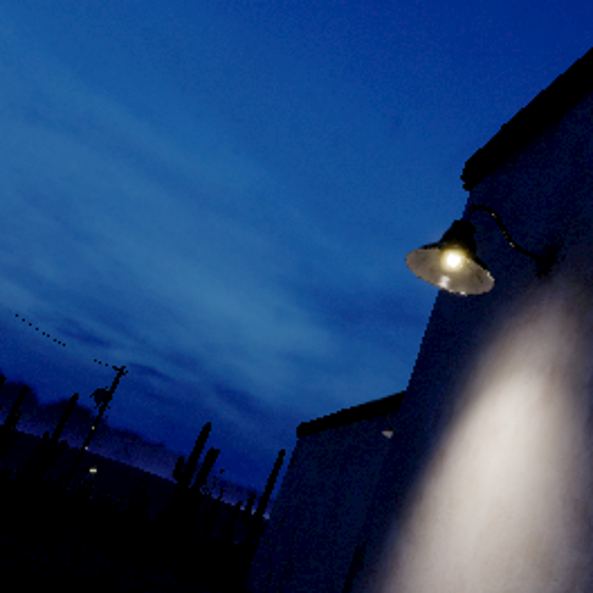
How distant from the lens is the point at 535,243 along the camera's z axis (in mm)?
3936

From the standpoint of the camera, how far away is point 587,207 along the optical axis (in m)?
3.49

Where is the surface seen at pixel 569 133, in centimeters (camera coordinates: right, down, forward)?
(166, -99, 412)

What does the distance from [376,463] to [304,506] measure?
3.30m

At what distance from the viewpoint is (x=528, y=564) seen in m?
2.72

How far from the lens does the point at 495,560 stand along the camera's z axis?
298 cm

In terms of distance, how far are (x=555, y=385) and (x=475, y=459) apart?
70 cm

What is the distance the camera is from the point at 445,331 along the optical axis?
4.79 metres

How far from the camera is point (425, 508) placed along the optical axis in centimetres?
391

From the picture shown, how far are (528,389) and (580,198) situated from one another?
109cm

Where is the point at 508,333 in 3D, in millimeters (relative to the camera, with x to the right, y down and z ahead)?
(1174, 200, 3791)

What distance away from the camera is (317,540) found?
37.2ft

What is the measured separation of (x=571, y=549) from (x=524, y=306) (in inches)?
60.7

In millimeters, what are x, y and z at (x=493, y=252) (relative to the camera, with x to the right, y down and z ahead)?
(1296, -290, 4534)

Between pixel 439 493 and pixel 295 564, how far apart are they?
349 inches

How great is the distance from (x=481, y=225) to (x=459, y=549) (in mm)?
2435

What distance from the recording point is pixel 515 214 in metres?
4.43

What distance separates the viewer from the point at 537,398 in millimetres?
3187
